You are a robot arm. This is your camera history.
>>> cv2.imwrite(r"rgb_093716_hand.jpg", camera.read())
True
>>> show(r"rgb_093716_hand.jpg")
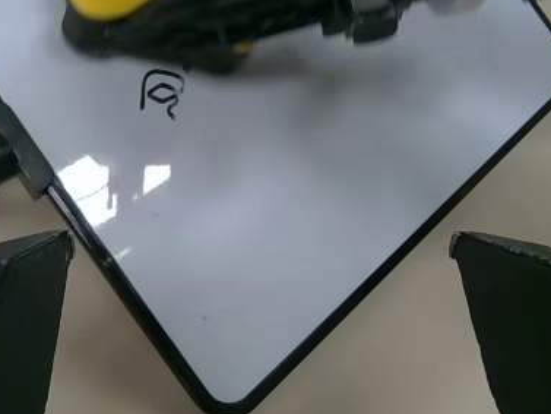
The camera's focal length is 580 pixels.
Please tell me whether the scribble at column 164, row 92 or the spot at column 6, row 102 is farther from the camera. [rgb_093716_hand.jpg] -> The scribble at column 164, row 92.
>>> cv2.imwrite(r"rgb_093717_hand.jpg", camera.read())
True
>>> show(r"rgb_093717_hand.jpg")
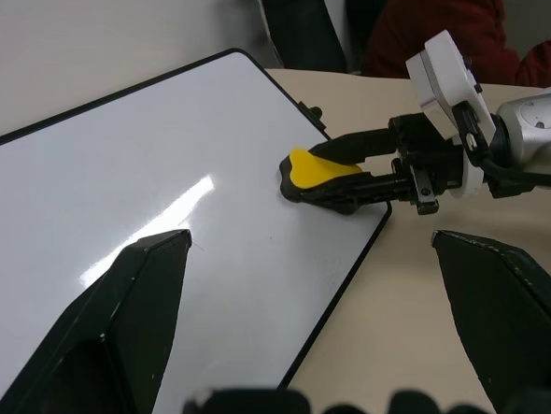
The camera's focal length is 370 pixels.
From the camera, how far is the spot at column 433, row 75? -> 18.5 cm.
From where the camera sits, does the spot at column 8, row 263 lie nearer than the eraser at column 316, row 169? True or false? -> True.
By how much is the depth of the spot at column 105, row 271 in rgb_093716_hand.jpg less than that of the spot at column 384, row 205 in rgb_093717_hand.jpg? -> 12.3 cm.
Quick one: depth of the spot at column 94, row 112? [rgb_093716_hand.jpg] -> 19.3 cm.
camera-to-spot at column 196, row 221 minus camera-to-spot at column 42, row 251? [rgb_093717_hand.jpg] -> 4.6 cm.
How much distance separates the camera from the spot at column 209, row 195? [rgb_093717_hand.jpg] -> 23.1 cm.
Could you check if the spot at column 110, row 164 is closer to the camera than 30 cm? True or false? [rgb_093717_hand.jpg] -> True.
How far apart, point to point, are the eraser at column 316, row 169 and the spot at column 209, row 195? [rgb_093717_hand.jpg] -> 8.1 cm.
